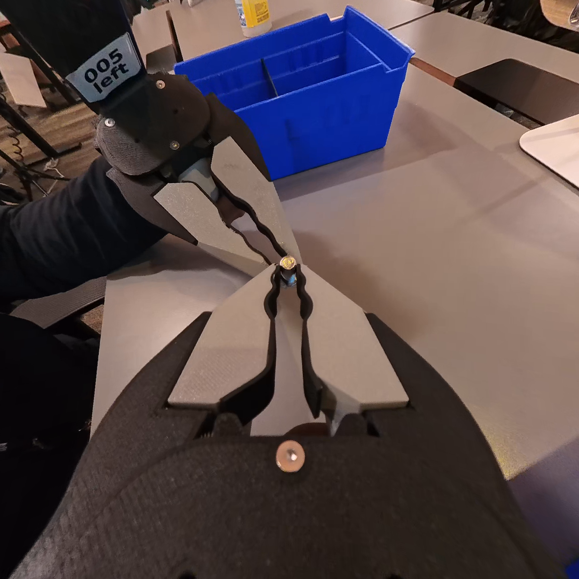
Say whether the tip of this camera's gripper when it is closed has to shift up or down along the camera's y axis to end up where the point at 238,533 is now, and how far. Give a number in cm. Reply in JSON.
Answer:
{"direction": "down", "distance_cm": 5.5}

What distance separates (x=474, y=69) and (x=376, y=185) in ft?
1.03

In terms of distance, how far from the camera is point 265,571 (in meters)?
0.04

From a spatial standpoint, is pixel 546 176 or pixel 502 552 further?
pixel 546 176

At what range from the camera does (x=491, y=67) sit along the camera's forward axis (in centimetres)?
39.6

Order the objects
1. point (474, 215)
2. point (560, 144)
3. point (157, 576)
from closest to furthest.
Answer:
point (157, 576) → point (474, 215) → point (560, 144)

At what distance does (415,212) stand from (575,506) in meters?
0.26

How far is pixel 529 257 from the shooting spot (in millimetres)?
229

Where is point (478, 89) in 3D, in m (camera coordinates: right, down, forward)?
(0.290, -0.307, 0.373)

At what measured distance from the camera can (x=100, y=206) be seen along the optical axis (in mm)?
264

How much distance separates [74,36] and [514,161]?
0.41m

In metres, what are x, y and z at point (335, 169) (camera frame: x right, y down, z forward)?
(0.065, -0.169, 0.343)

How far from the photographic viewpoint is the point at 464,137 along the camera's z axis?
1.074 feet

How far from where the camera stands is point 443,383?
69 mm

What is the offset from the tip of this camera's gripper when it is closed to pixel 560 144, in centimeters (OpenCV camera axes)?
(31.8, -15.6, 13.3)

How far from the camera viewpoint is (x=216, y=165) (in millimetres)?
158

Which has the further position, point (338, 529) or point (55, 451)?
point (55, 451)

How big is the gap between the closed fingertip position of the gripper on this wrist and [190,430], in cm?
10.9

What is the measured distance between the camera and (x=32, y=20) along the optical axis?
0.09m

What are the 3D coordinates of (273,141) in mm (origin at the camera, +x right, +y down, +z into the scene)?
(-20, -183, 300)

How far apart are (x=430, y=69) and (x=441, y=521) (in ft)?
2.04

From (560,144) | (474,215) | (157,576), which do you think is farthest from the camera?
(560,144)

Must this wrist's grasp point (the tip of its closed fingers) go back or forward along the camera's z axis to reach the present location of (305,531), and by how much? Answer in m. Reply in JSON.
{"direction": "back", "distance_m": 0.112}

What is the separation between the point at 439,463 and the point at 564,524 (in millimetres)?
191

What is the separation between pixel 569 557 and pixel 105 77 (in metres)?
0.38

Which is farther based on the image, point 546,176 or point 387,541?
point 546,176

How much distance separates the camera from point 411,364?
74 millimetres
